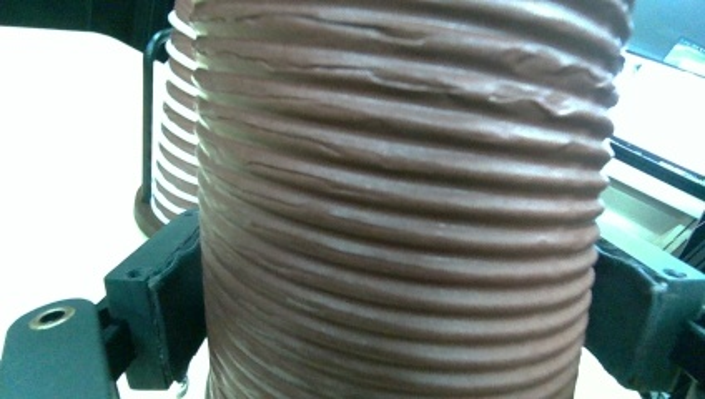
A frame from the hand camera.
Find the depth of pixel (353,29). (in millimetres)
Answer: Looks like 41 mm.
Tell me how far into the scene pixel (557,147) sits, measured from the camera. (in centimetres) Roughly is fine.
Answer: Close to 5 cm.
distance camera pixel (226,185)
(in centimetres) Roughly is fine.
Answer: Roughly 5 cm from the viewpoint.
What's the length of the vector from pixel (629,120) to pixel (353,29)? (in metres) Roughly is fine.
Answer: It's about 2.07 m.
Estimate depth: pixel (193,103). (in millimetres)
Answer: Approximately 211 mm.
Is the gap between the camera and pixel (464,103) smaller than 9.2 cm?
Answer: Yes.
